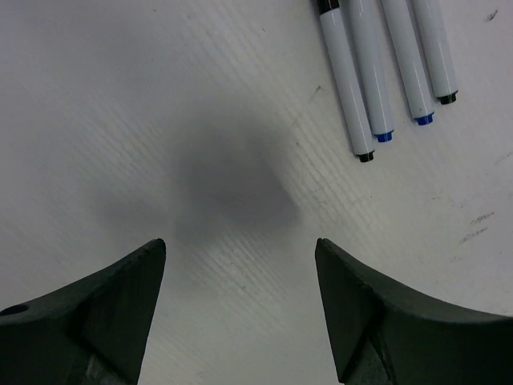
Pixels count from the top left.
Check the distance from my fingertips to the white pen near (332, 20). Distance is 11.0 cm.
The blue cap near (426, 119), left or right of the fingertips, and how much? Approximately 9.0 cm to the right.
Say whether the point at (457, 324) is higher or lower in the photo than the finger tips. In the photo, the point at (457, 324) appears lower than the finger tips.
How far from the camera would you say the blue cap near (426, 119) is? It's about 15.2 cm away.
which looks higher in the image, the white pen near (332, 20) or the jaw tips The white pen near (332, 20) is higher in the image.
